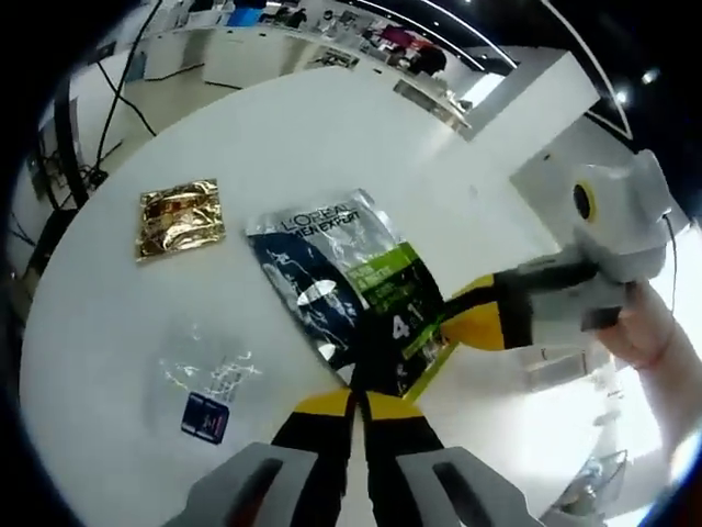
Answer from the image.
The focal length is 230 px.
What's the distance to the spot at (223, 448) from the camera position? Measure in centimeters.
8
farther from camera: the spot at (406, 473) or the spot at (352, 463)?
spot at (352, 463)
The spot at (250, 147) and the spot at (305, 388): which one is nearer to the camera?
spot at (305, 388)
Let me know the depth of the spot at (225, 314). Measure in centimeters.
11
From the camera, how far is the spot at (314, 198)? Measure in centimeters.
17
